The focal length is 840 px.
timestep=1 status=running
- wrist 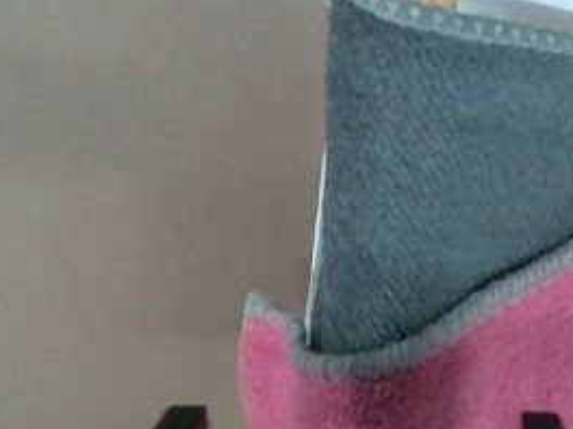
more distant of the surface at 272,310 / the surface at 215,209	The surface at 215,209.
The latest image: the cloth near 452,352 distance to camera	16.8 centimetres.
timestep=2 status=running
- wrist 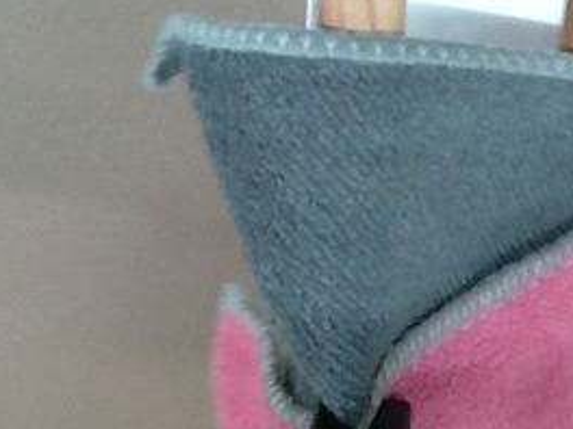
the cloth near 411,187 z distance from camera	15.0 centimetres.
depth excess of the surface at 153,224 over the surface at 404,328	15.4 centimetres.
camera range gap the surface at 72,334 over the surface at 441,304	17.7 centimetres.
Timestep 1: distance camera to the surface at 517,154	15.9 centimetres.
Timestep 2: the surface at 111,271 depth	32.5 centimetres.
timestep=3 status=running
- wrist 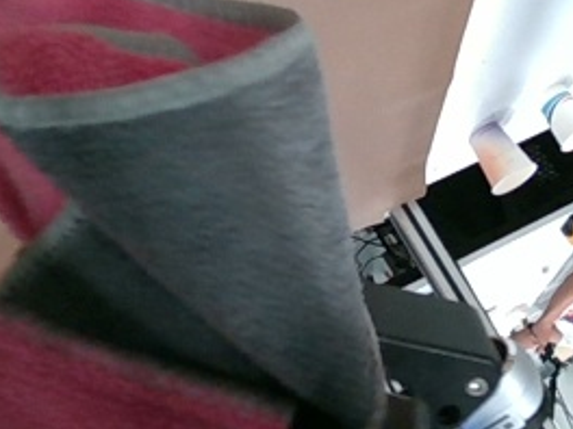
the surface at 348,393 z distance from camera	15.4 centimetres.
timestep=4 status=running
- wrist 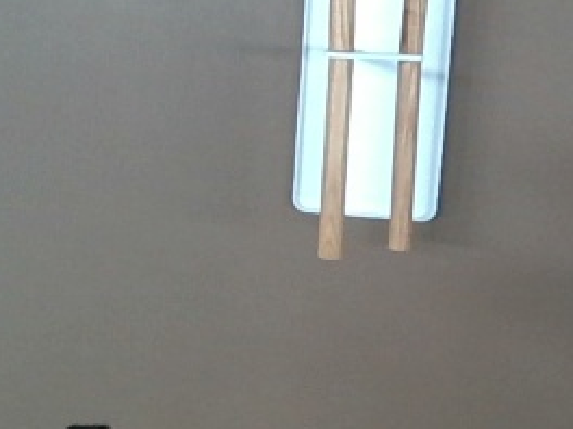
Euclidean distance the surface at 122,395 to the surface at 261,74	27.0 centimetres.
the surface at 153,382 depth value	67.5 centimetres.
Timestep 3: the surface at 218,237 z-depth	14.7 centimetres.
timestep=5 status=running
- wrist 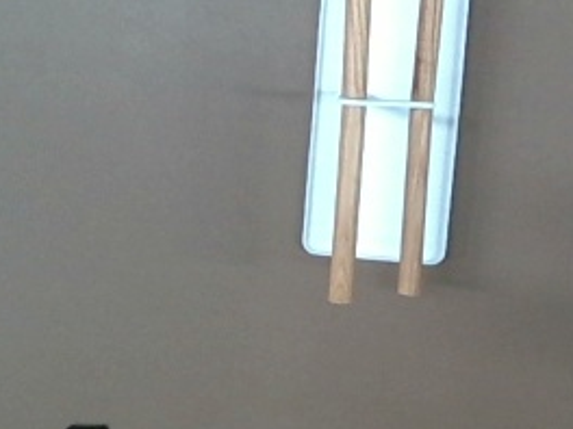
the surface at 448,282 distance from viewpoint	62.4 centimetres.
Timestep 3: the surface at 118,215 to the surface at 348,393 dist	5.1 centimetres.
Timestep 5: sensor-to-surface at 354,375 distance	64.7 centimetres.
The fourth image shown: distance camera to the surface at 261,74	61.3 centimetres.
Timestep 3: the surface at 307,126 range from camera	14.1 centimetres.
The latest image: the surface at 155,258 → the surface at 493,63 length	29.1 centimetres.
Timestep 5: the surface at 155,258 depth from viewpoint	65.5 centimetres.
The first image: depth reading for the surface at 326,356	17.5 centimetres.
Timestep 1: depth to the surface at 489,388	17.6 centimetres.
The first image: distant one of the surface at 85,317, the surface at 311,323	The surface at 85,317.
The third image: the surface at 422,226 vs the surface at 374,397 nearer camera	The surface at 374,397.
